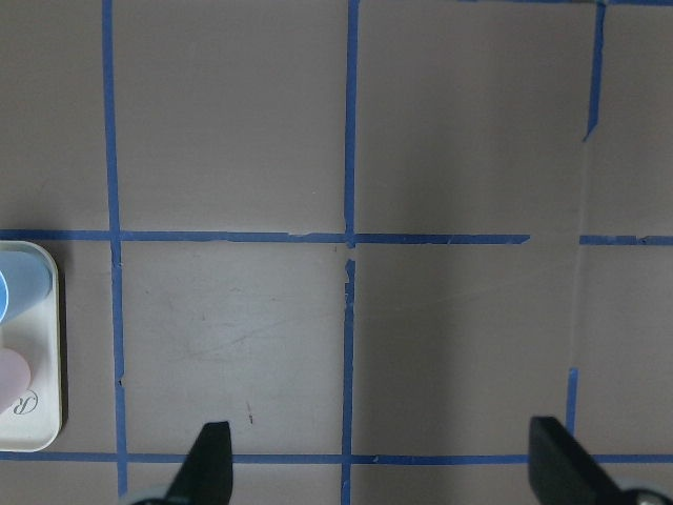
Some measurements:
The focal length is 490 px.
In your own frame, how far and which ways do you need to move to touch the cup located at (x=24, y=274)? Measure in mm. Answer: 311 mm left, 5 mm up, 297 mm forward
